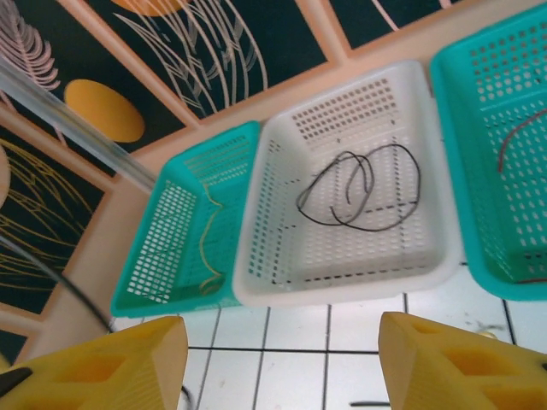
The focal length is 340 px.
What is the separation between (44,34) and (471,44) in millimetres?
710

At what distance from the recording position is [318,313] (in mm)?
458

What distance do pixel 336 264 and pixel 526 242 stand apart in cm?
22.4

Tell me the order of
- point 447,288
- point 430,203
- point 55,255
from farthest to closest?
1. point 55,255
2. point 430,203
3. point 447,288

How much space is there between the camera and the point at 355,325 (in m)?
0.421

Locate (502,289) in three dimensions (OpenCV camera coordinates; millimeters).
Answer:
(180, 64, 263)

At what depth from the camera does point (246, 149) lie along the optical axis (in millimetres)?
666

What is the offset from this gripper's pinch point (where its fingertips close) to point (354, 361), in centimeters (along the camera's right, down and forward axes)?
(9.4, 14.7, 30.5)

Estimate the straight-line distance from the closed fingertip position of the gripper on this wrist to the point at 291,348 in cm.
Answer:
39.2

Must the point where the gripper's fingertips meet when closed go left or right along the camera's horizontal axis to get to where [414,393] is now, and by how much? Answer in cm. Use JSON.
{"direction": "right", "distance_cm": 2.8}

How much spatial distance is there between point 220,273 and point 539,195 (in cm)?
47.1

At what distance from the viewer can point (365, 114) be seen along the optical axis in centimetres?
54.8

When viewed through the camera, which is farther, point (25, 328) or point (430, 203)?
point (25, 328)

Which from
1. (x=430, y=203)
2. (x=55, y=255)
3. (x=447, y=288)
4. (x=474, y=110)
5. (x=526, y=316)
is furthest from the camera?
(x=55, y=255)

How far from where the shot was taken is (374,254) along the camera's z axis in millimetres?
454

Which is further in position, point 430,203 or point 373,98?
point 373,98

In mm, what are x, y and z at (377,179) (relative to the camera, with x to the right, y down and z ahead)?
(161, -44, 522)

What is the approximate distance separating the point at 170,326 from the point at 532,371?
0.247ft

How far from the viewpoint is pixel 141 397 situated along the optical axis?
0.066m

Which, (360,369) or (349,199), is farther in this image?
(349,199)

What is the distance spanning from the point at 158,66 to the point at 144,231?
31.6 centimetres

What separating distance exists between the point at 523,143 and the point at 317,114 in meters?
0.292

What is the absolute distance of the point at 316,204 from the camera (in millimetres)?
563

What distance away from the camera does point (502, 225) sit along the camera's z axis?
0.384 m

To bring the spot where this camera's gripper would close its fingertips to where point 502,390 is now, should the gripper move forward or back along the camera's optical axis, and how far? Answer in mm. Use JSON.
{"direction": "back", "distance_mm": 36}

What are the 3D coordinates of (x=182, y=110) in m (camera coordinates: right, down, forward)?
(-0.195, -0.210, 0.722)

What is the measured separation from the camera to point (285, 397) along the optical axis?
421mm
